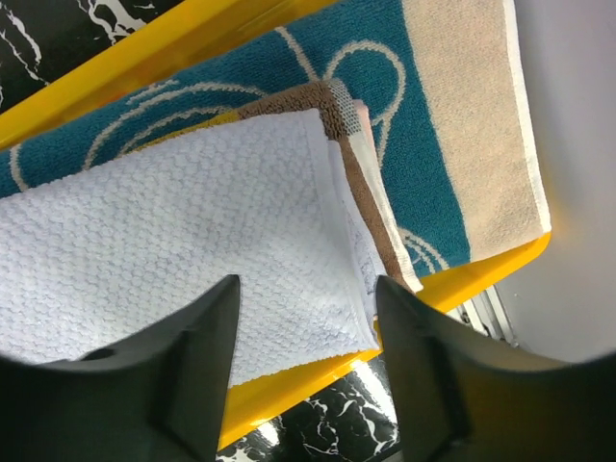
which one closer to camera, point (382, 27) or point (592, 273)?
Point (382, 27).

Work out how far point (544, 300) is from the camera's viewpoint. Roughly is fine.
339 millimeters.

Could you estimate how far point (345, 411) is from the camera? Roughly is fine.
371 millimeters.

